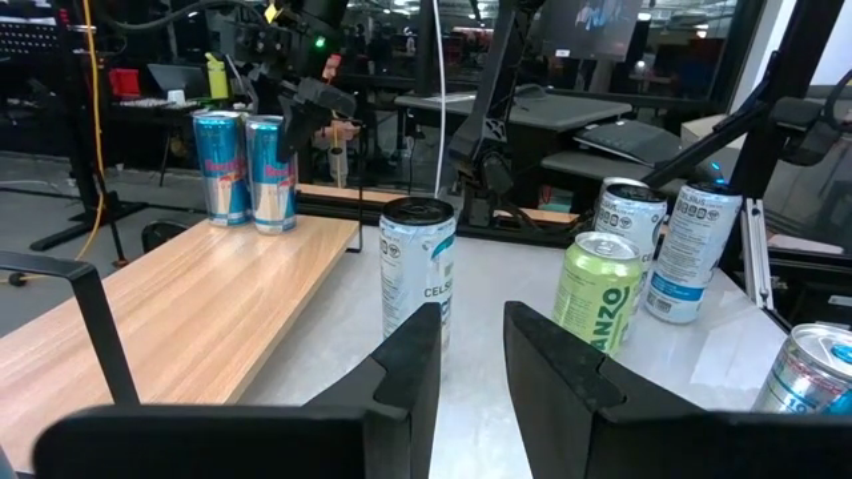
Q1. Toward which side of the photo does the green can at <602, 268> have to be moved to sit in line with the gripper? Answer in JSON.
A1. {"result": "left"}

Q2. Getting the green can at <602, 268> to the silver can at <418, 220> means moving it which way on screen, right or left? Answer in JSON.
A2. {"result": "left"}

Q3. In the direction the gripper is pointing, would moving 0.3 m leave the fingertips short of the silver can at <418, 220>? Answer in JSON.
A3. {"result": false}

